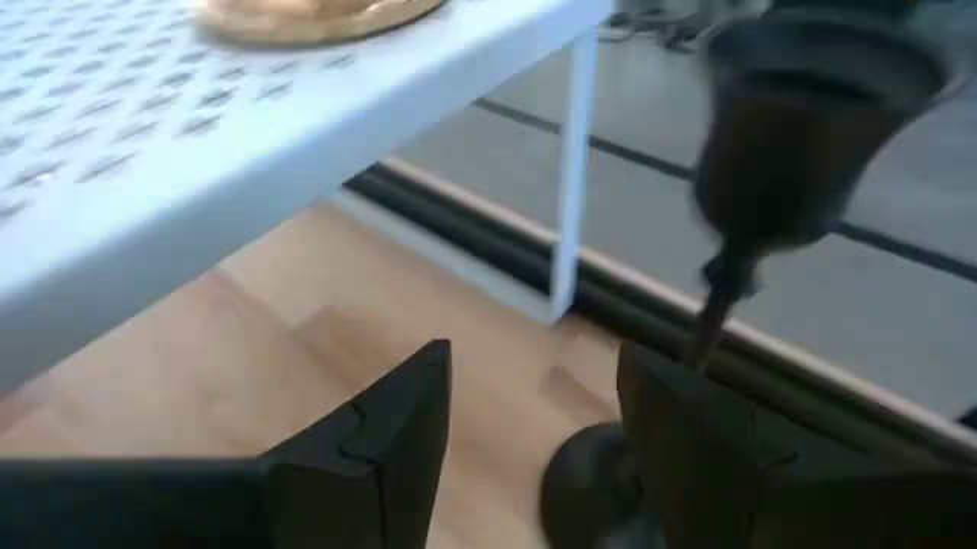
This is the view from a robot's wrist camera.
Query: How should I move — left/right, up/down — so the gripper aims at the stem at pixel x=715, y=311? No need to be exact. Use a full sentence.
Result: The planar move that aligns the end effector with the stem at pixel x=715, y=311 is 4 centimeters to the right and 1 centimeter up.
